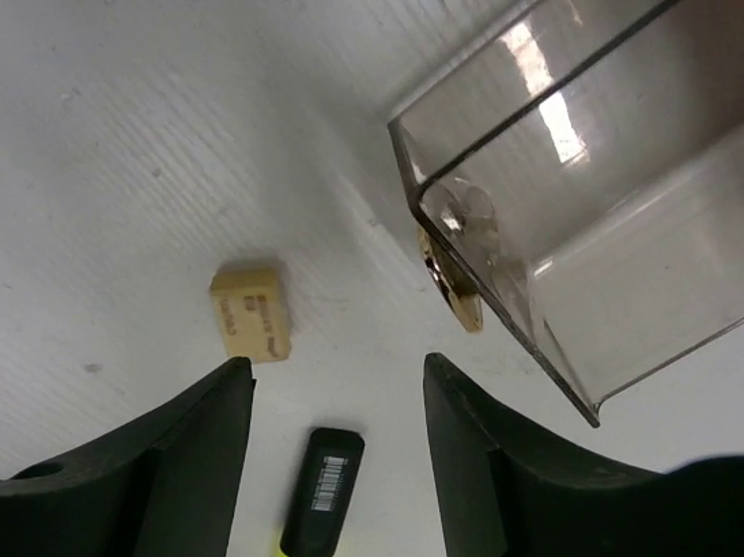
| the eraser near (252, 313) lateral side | left |
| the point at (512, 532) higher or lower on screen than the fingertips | lower |
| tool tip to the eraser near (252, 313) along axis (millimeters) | 33 |
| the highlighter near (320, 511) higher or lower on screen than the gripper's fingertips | lower |
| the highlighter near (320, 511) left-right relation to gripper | left |
